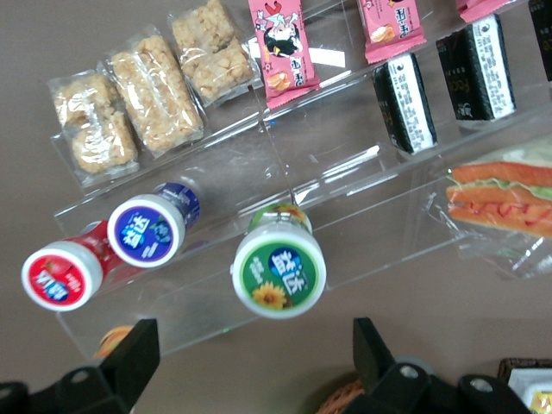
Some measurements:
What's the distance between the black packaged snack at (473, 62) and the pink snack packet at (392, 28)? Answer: 3.8 inches
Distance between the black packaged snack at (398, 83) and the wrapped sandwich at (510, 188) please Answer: 4.2 inches
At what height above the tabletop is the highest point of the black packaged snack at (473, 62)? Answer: 5.7 inches
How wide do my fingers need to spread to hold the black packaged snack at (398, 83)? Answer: 1.4 inches
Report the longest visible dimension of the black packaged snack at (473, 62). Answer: 2.8 inches
